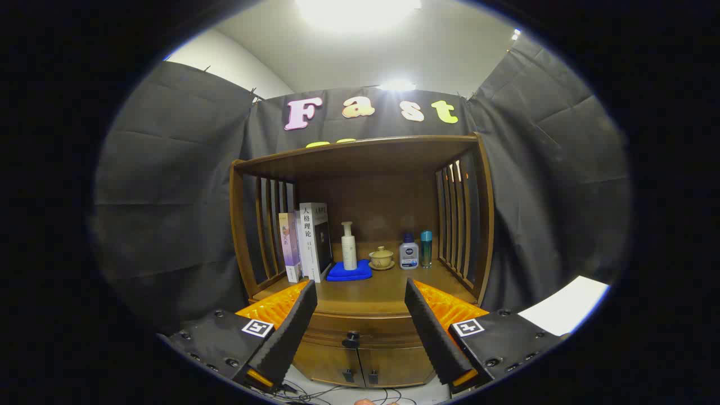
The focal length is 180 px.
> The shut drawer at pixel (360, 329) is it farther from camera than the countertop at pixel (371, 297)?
no
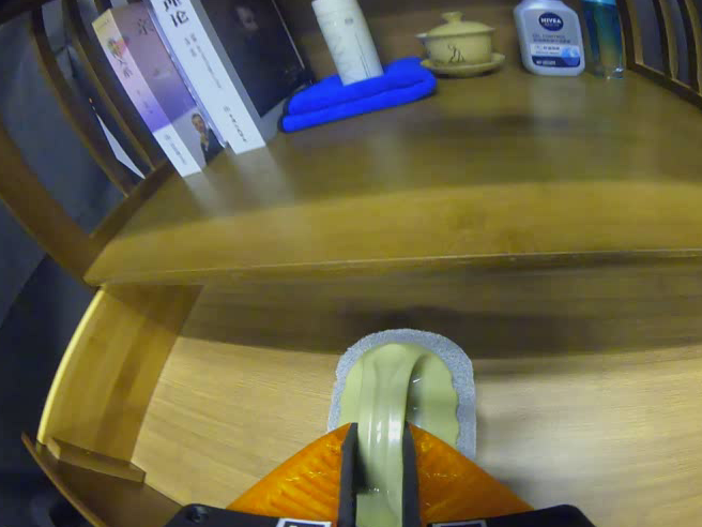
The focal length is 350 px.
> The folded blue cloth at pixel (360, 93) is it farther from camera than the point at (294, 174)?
yes
